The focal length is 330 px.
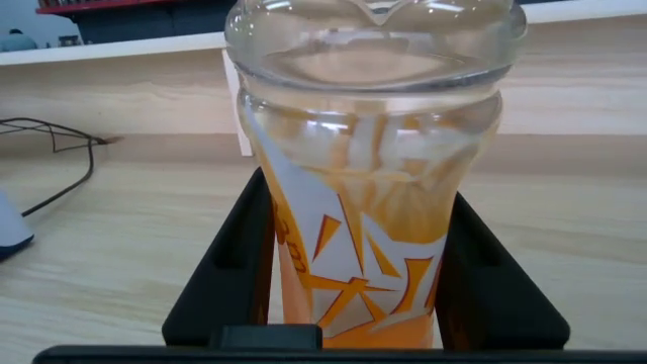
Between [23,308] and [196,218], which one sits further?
[196,218]

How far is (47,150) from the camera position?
24.88 inches

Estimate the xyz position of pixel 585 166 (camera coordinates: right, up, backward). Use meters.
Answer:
(0.309, 0.021, -0.383)

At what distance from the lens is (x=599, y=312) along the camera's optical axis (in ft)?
0.70

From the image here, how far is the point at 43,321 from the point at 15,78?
69.9 centimetres

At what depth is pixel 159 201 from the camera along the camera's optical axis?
1.306 feet

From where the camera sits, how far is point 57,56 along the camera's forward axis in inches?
20.77

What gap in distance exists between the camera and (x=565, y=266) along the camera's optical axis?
252 mm

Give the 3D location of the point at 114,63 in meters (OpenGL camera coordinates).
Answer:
(-0.381, 0.225, -0.615)

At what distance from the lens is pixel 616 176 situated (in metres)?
0.36

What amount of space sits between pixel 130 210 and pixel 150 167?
0.445 ft

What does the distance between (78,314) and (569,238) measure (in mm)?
397

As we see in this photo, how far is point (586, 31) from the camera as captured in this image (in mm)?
394

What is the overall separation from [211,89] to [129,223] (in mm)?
302

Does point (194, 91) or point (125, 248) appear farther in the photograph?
point (194, 91)

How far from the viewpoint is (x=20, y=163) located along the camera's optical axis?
575 mm

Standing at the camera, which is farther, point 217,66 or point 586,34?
point 217,66
